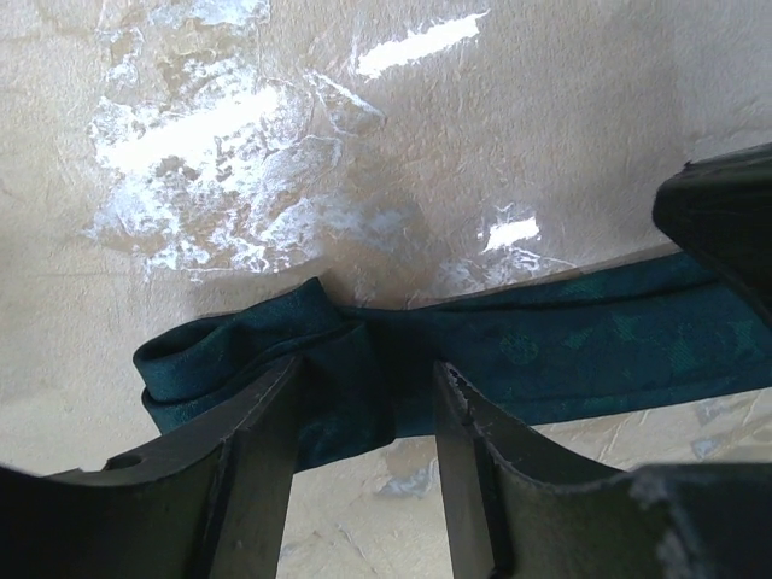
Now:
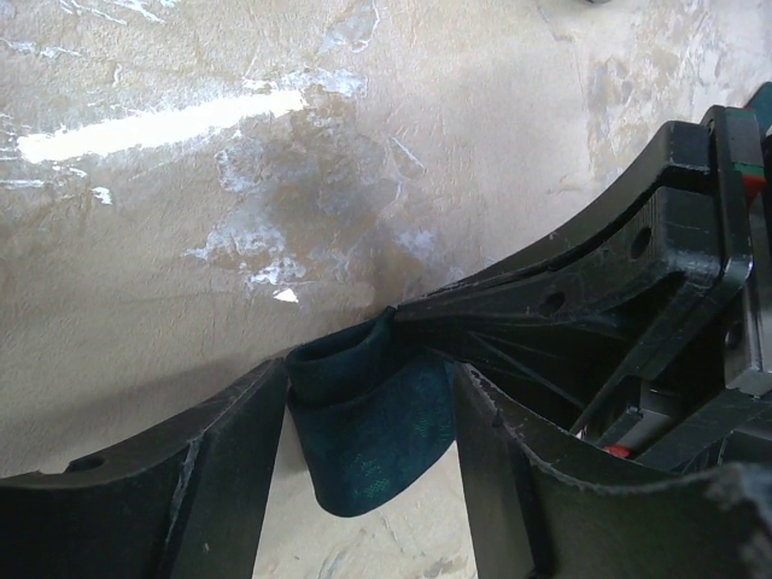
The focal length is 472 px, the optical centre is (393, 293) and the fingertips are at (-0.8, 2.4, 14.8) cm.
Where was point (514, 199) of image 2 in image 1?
[585, 154]
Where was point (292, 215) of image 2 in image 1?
[183, 193]
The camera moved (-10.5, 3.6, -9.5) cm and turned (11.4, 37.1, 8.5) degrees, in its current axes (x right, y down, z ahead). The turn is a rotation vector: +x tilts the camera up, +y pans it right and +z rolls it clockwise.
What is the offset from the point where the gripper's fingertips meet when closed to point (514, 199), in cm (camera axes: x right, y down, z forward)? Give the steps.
Match in image 1: (585, 154)
Lens distortion: small
Corrected for the turn = (585, 154) rotated by (-11.4, -37.1, -8.5) degrees = (251, 255)
Disparity in x = 251 - 514 = -263 px
Pixels from centre = 251 - 393 = -142 px
Depth = (focal length * move right - pixels from centre * move ahead) / disparity = (472 * (-10.5) - (-142) * (-9.5)) / (-263) = (-4956 - 1349) / (-263) = -6305 / (-263) = 24.0 cm
Right of the camera = (x - centre x) * depth / focal length = (514 - 393) * 24.0 / 472 = 6.2 cm
Down from the camera = (y - centre y) * depth / focal length = (199 - 293) * 24.0 / 472 = -4.8 cm
From the fingertips = (right, down, depth) - fingertips = (6.2, -4.8, 24.0) - (-0.8, 2.4, 14.8) = (7.0, -7.2, 9.2) cm
Between the fingers? no
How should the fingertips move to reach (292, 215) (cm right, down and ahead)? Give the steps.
Match in image 1: (183, 193)
Lens distortion: small
Corrected for the turn = (183, 193) rotated by (-11.4, -37.1, -8.5) degrees = (-465, 343)
Disparity in x = -465 - 292 = -757 px
Pixels from centre = -465 - 393 = -858 px
Depth = (focal length * move right - pixels from centre * move ahead) / disparity = (472 * (-10.5) - (-858) * (-9.5)) / (-757) = (-4956 - 8151) / (-757) = -13107 / (-757) = 17.3 cm
Right of the camera = (x - centre x) * depth / focal length = (292 - 393) * 17.3 / 472 = -3.7 cm
Down from the camera = (y - centre y) * depth / focal length = (215 - 293) * 17.3 / 472 = -2.9 cm
From the fingertips = (right, down, depth) - fingertips = (-3.7, -2.9, 17.3) - (-0.8, 2.4, 14.8) = (-2.9, -5.3, 2.5) cm
Between the fingers? no
